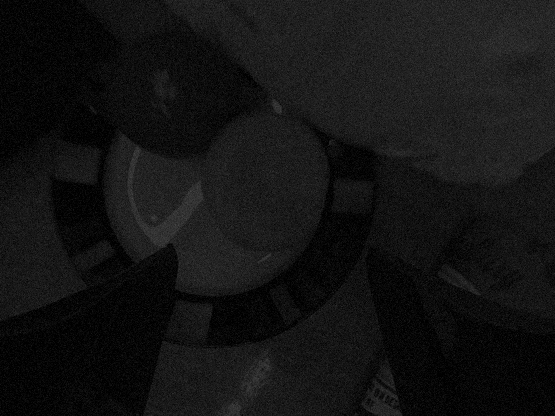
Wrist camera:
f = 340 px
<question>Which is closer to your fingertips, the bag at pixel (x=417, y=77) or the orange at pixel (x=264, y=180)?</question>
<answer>Out of the bag at pixel (x=417, y=77) and the orange at pixel (x=264, y=180), the TCP is closer to the orange.</answer>
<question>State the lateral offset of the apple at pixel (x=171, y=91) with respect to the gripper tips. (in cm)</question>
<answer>Taken left-right from the claw, the apple at pixel (x=171, y=91) is located 5 centimeters to the left.</answer>
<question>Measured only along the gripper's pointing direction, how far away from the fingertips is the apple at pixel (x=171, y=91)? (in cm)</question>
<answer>To be level with the apple at pixel (x=171, y=91), the gripper must still advance 8 centimeters.</answer>
